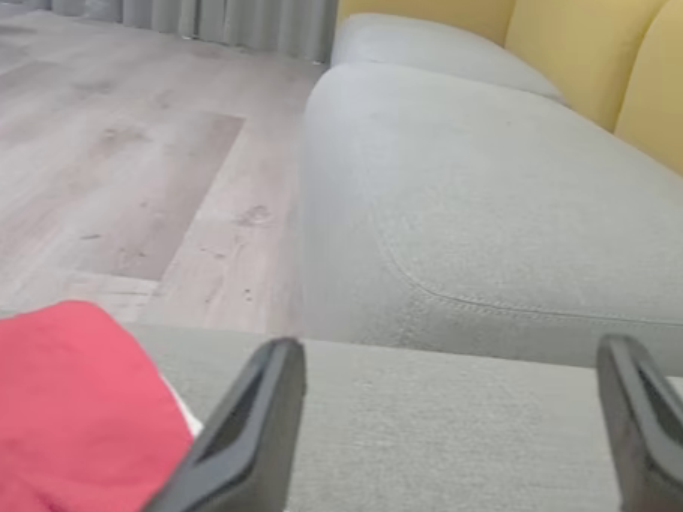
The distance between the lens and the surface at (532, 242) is 0.659 m.
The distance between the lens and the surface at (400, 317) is 0.601 m.
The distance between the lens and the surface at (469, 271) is 0.614 m.
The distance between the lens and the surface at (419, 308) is 0.592 m.
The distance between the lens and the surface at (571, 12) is 2.033 m.
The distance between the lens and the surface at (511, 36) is 2.678 m.
